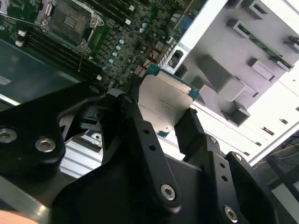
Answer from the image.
[request] What's the extra depth of the open cpu socket at pixel 70,21 beyond the spot at 32,185?
[reply] Roughly 263 mm.
[request] What's the extra depth of the spot at 271,160 beyond the spot at 268,24?
[reply] Roughly 1147 mm.
[request] Distance, the spot at 276,32 to the open cpu socket at pixel 70,21?
[reply] I get 368 mm.
[request] How far does the spot at 276,32 lie from the point of view of this shot?
[reply] I'd say 333 mm.
[request] What's the z-distance of the spot at 15,65 from the camera?
[reply] Estimated at 350 mm.
[request] Find the distance between the spot at 138,25 and the camera.
[reply] Depth: 323 mm.
[request] What's the distance to the spot at 56,81 from the camera position?
[reply] Somewhere near 363 mm.
[request] How far is it from the spot at 268,24 over to the spot at 56,81?
[reply] Somewhere around 410 mm.
